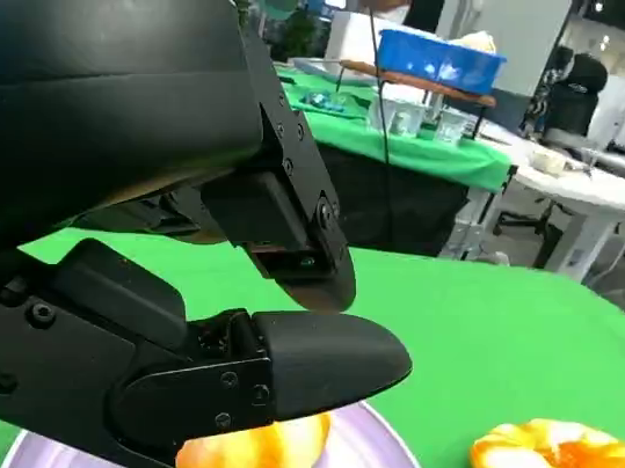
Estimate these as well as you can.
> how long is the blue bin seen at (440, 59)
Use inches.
roughly 9.2 inches
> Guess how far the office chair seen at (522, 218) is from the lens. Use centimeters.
roughly 304.1 centimeters
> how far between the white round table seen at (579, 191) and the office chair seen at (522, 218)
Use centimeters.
roughly 235.8 centimeters
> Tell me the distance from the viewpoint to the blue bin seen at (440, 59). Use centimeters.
roughly 85.8 centimeters
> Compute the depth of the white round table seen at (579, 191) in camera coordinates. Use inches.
roughly 36.9 inches
